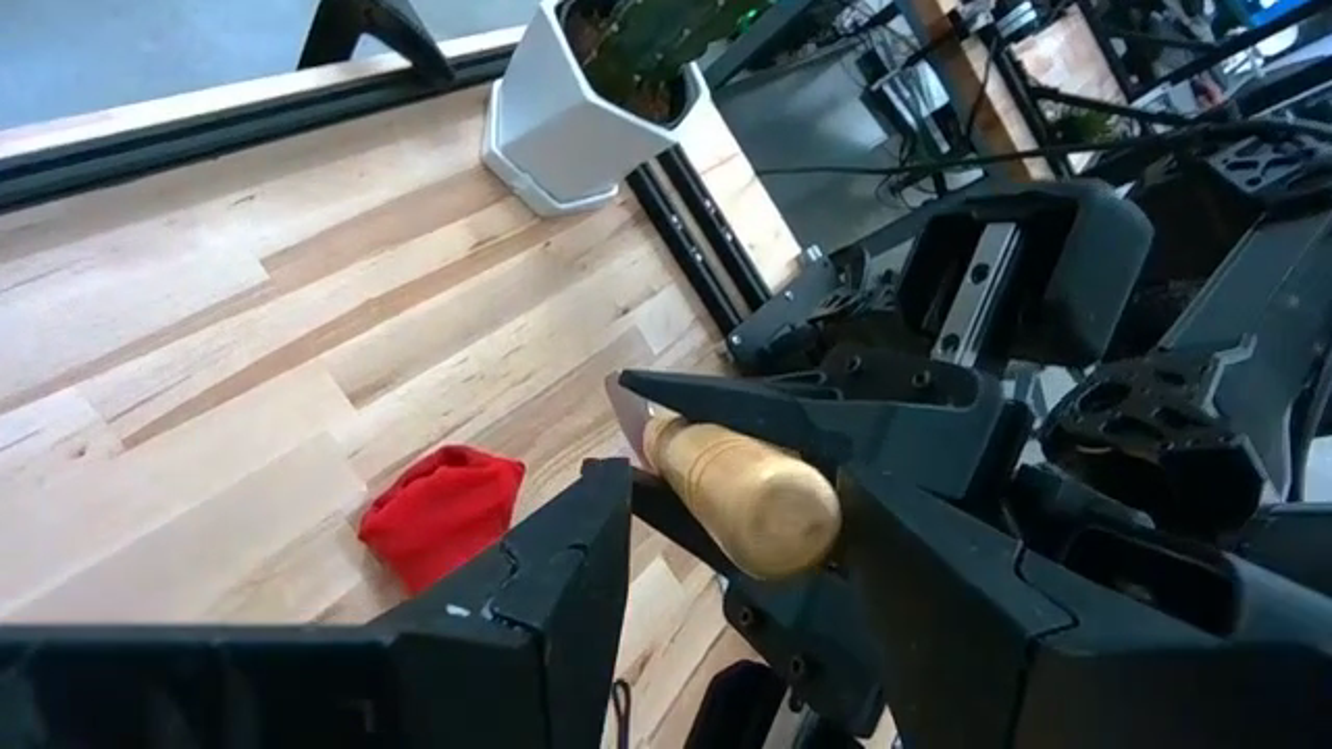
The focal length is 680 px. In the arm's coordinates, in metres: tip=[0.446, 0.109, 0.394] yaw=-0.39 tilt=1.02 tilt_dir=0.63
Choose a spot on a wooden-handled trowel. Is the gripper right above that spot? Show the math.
Wooden-handled trowel: pixel (741, 494)
Where the gripper would land: (716, 503)
Error right in the picture ≈ -0.011 m (measured parallel to the ground, though from here the point appears right of the landing spot)
Error up in the picture ≈ -0.005 m
Picture right, in the arm's axes = (cos(yaw), sin(yaw)) = (cos(-0.39), sin(-0.39)) = (0.925, -0.380)
Picture up, in the arm's axes = (-sin(yaw), cos(yaw)) = (0.380, 0.925)
Move = error right × picture right + error up × picture up = -0.011 × (0.925, -0.380) + (-0.005) × (0.380, 0.925) = (-0.012, 0.000) m
Target = tip + move = (0.446, 0.109) + (-0.012, 0.000) = (0.434, 0.109) m
Length of the move = √((-0.012)² + 0.000²) = 0.012 m
Lined up (within 0.02 m)? 0.012 < 0.02, so yes
